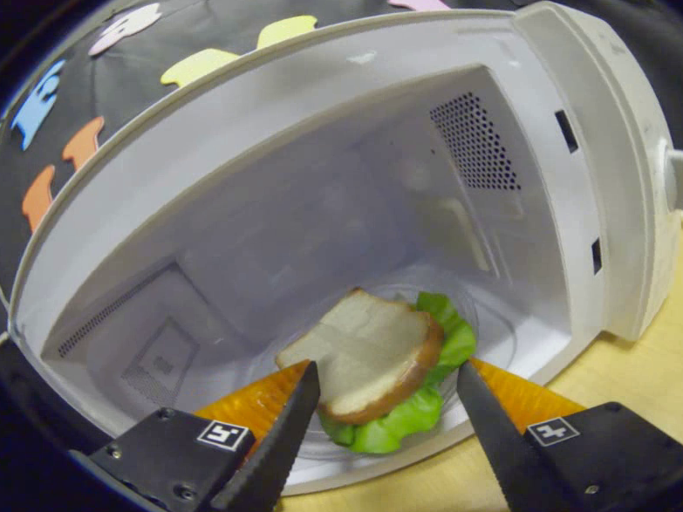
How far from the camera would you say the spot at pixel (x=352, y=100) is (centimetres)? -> About 7.4 cm
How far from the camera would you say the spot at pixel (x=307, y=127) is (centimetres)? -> About 8.1 cm
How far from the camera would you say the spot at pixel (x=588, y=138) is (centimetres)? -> About 7.8 cm
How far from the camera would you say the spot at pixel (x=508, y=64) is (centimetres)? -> About 7.1 cm
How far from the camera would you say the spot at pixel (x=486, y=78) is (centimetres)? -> About 7.8 cm
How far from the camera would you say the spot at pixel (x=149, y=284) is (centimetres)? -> About 24.9 cm
